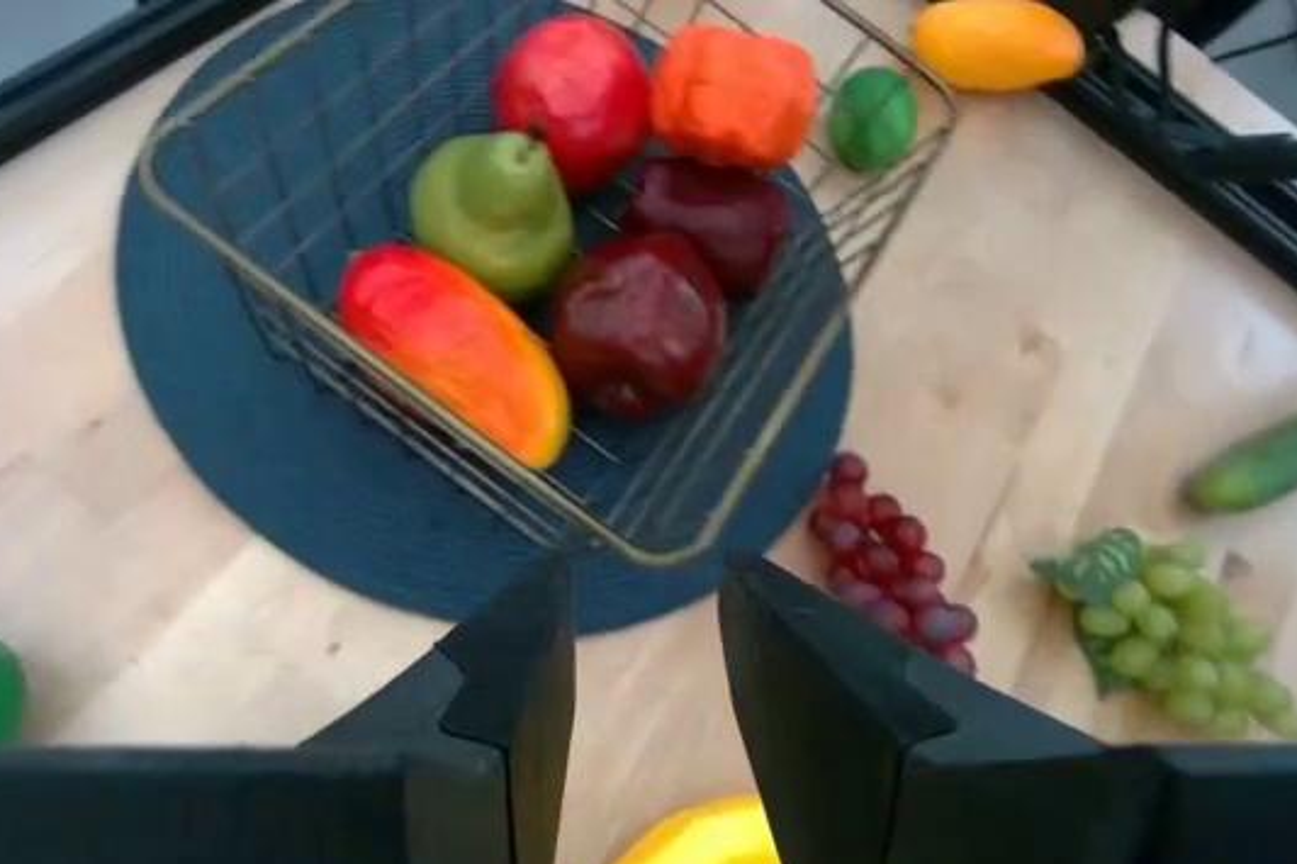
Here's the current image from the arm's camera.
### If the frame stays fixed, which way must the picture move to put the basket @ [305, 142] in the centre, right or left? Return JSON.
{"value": "right"}

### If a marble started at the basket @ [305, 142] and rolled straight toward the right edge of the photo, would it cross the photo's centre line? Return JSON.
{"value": "yes"}

